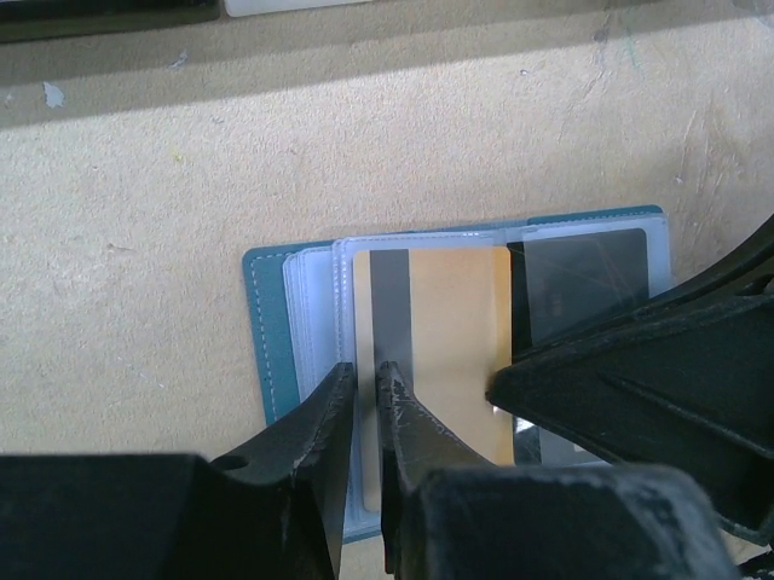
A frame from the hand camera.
To slide the blue card holder at pixel 269,338 to the nearest side edge of the photo, which way should it move, right or left?
left

Splitting the image down the middle, would the right piece hold less or more of the dark card at pixel 581,272 than the left piece?
more

